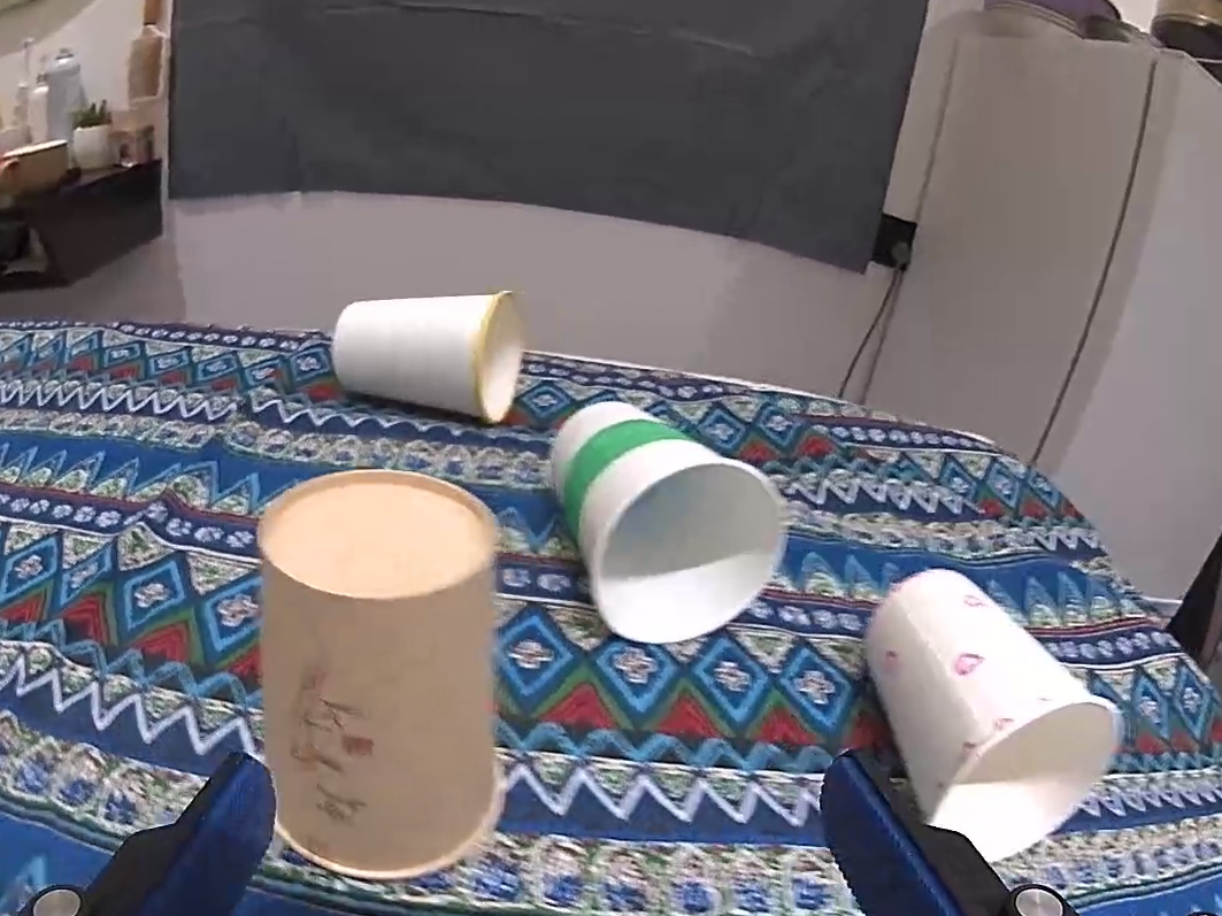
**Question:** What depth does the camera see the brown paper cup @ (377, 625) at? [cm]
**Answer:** 13.3 cm

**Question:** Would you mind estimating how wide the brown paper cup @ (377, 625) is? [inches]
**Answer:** 2.1 in

